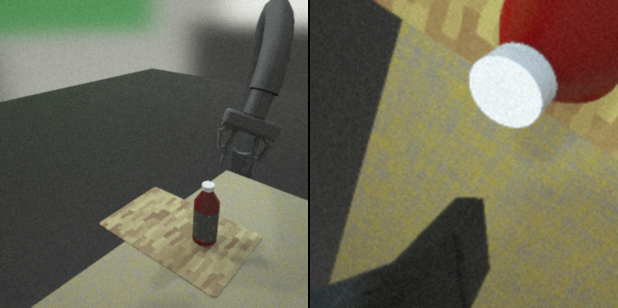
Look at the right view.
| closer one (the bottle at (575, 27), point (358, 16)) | The bottle at (575, 27) |
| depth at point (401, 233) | 25.0 inches |
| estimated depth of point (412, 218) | 23.7 inches |
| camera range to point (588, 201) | 16.5 inches |
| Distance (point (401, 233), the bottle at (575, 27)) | 19.8 inches |
